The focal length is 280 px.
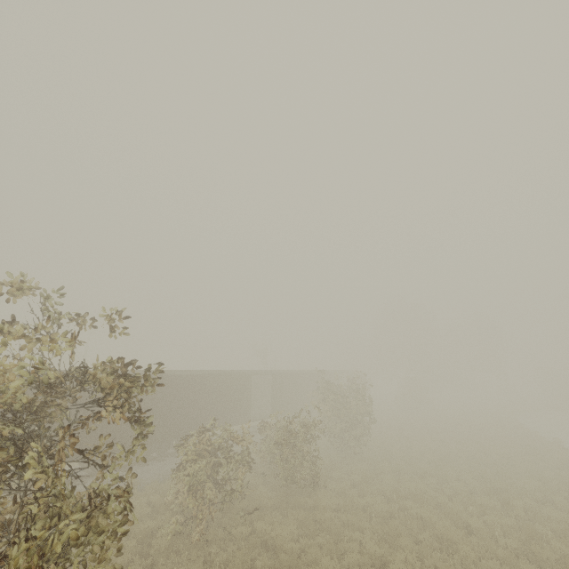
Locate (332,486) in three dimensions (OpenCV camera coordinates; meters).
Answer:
(2.26, 9.60, 13.51)

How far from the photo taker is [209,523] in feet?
34.6

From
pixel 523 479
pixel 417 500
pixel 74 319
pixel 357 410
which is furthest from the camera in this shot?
pixel 357 410

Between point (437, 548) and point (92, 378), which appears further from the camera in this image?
point (437, 548)

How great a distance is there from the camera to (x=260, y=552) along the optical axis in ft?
30.0

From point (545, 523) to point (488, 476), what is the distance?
466 centimetres

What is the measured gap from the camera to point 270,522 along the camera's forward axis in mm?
10344

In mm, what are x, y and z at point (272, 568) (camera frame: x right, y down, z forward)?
(-346, 8190, 8203)

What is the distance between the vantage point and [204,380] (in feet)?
63.8

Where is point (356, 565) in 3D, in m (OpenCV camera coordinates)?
(2.20, 8.55, 8.64)

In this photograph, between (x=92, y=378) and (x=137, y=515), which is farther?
(x=137, y=515)

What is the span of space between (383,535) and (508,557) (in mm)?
3487

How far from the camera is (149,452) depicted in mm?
16094

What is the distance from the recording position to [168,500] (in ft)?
36.7

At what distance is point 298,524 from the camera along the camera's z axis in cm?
1034

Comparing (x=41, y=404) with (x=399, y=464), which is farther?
(x=399, y=464)

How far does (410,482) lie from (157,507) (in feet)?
37.0

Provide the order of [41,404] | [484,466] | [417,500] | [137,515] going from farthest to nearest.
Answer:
[484,466], [417,500], [137,515], [41,404]

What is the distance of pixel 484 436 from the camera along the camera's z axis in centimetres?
2347

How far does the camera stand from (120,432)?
14.5 m

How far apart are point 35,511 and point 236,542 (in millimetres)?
8082
